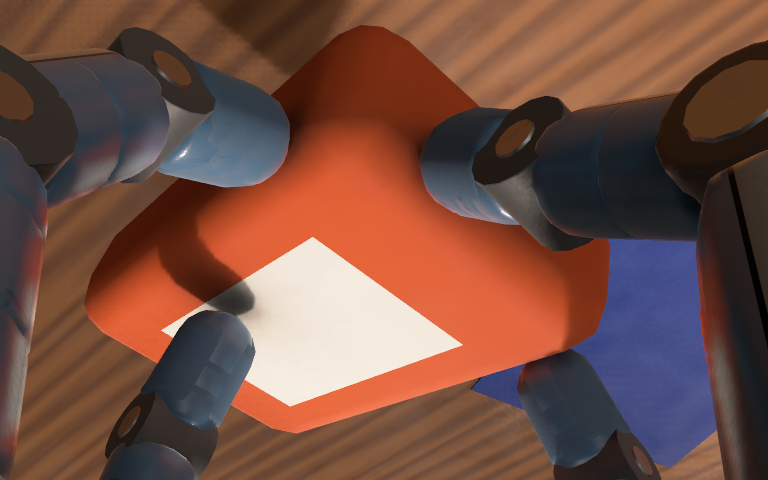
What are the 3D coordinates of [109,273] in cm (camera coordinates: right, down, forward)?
(-8.4, 1.0, 22.5)

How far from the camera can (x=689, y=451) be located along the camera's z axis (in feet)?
1.498

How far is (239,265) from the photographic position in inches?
7.46

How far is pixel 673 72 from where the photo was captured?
1.023 feet

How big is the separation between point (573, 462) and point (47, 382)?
0.342 meters

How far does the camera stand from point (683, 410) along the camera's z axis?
1.427 feet

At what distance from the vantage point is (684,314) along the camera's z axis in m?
0.391

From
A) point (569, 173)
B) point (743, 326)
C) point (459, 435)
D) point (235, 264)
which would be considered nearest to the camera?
point (743, 326)

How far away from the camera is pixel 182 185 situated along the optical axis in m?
0.206

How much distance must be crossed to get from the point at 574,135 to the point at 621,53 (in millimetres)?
217

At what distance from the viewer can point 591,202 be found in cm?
10.9

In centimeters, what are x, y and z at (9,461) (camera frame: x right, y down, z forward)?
(-3.3, 2.0, 6.6)

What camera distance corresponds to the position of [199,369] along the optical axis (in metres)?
0.184

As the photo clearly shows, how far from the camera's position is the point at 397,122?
0.155 metres

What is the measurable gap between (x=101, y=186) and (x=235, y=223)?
0.210 feet

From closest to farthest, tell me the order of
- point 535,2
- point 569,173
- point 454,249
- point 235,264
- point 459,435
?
point 569,173 < point 454,249 < point 235,264 < point 535,2 < point 459,435

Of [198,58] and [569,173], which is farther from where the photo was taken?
[198,58]

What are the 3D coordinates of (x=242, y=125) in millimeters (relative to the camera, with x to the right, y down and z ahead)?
(-27, -22, 139)

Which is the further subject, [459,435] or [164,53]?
[459,435]

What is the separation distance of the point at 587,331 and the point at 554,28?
162mm

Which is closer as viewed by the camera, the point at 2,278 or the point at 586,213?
the point at 2,278

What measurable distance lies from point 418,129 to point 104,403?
0.348 metres

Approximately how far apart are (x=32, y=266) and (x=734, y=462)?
0.072 meters
